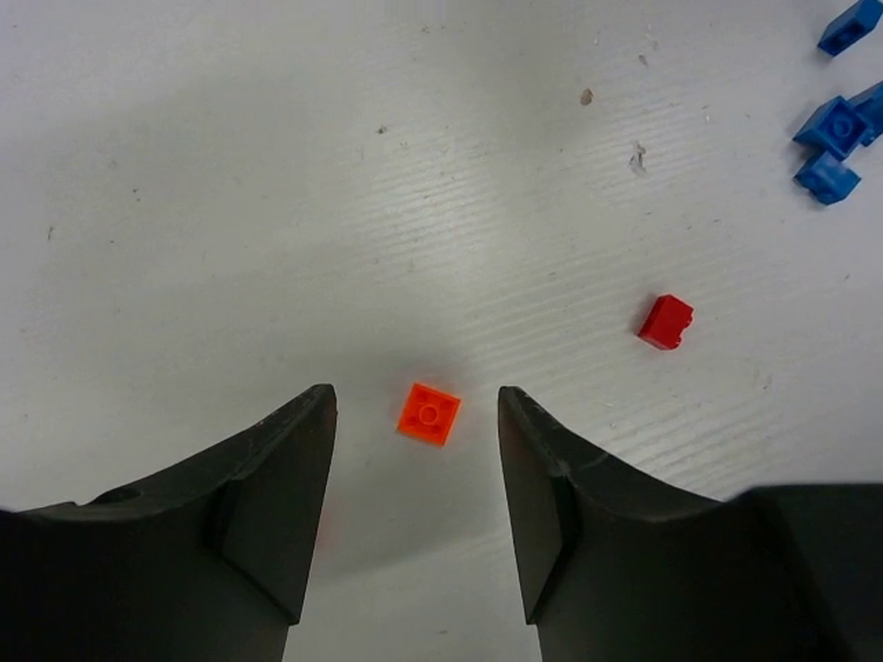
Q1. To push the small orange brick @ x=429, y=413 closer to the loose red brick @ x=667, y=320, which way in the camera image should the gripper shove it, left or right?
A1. Right

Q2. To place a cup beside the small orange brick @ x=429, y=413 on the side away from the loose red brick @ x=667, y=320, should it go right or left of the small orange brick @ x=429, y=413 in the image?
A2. Left

